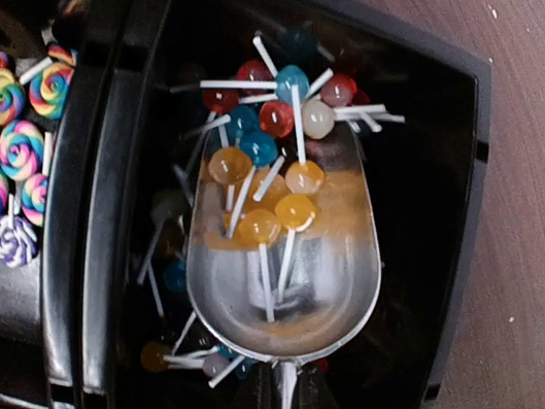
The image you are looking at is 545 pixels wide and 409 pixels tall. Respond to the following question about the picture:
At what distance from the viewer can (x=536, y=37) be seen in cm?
23.8

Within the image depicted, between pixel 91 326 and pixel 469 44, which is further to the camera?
pixel 469 44

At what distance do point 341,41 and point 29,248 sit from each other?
17.5cm

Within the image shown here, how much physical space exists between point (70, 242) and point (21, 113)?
0.13m

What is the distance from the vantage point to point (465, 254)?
10.8 centimetres

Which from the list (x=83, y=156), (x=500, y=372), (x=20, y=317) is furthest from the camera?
(x=500, y=372)

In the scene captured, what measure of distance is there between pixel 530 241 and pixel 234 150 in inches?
9.34

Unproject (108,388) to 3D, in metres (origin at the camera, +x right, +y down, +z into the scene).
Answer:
(-0.044, 0.050, 0.079)

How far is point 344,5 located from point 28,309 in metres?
0.20

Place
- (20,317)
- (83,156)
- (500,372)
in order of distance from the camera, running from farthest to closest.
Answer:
(500,372) > (20,317) > (83,156)

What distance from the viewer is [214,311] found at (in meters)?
0.10

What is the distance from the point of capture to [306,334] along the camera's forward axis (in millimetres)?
102

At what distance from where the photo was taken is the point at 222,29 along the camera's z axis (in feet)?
0.34

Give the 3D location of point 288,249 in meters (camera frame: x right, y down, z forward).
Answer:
(0.006, 0.016, 0.122)

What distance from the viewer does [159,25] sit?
0.08m

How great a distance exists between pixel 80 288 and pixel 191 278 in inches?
1.40

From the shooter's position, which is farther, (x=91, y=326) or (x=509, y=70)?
(x=509, y=70)

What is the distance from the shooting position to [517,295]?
214 mm

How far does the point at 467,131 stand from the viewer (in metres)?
0.11

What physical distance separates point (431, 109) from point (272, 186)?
6.9 cm

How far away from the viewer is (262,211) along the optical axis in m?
0.12

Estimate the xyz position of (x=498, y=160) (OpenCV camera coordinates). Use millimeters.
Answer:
(163, -31, 214)

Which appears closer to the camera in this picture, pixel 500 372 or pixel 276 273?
pixel 276 273
